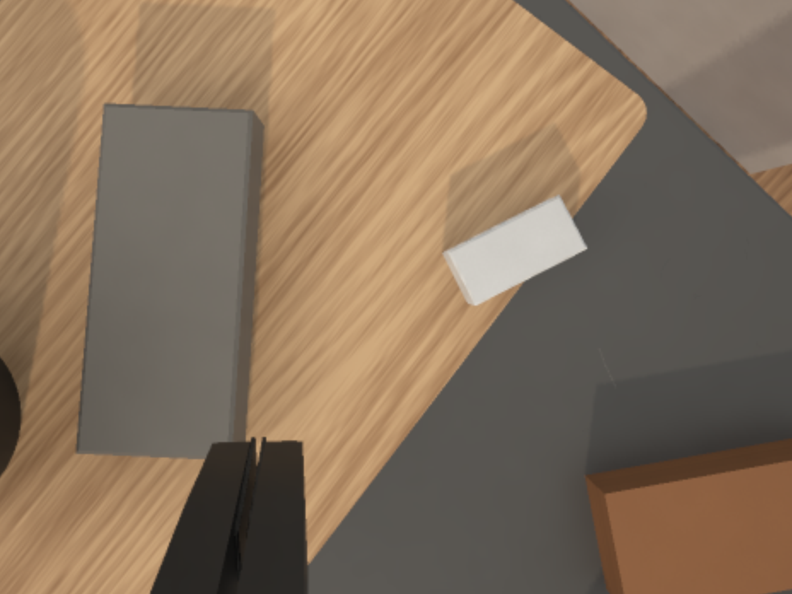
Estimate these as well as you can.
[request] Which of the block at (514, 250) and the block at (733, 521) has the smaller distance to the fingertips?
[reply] The block at (514, 250).
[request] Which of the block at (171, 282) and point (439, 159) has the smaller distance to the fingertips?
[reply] The block at (171, 282).
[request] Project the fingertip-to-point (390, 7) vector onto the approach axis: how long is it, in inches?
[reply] 7.0 inches.
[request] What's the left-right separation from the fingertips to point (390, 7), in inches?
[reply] Right 1.1 inches.
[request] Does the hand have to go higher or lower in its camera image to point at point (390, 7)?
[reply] Up.
